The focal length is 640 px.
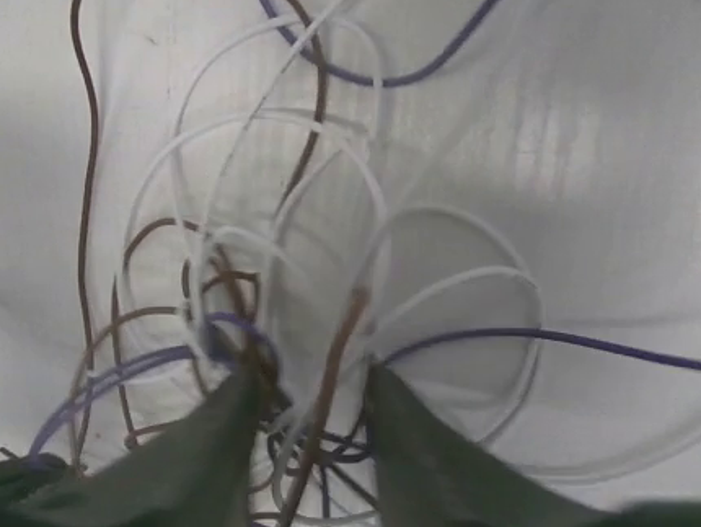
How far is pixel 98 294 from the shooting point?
0.644ft

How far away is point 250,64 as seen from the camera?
6.50 inches

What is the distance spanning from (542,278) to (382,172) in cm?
4.5

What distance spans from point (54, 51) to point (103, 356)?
0.092 m

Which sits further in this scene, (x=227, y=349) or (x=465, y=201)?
(x=227, y=349)

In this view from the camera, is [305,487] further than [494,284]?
Yes

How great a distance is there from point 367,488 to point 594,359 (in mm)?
68

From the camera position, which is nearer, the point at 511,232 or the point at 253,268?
the point at 511,232

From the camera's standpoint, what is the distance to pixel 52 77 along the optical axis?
0.616ft

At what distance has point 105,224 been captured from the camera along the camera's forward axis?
190 millimetres

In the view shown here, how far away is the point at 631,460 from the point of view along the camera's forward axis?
148mm

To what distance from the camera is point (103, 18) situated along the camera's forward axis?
7.01 inches

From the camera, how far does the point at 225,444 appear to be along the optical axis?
105 millimetres

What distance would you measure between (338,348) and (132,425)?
81 millimetres

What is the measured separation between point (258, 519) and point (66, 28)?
0.152 m

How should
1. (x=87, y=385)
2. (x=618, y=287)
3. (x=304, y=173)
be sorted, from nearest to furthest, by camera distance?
(x=618, y=287)
(x=304, y=173)
(x=87, y=385)

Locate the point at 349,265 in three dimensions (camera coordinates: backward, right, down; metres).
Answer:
(-0.164, 0.000, 0.000)

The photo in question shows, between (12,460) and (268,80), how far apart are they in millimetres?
121

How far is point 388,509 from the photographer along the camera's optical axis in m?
0.122

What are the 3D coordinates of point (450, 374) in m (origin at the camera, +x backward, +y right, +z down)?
(-0.160, 0.025, 0.028)

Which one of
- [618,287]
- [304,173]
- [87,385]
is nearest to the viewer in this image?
[618,287]

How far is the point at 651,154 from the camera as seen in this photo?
0.137m

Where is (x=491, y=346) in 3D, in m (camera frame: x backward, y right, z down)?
(-0.155, 0.034, 0.020)
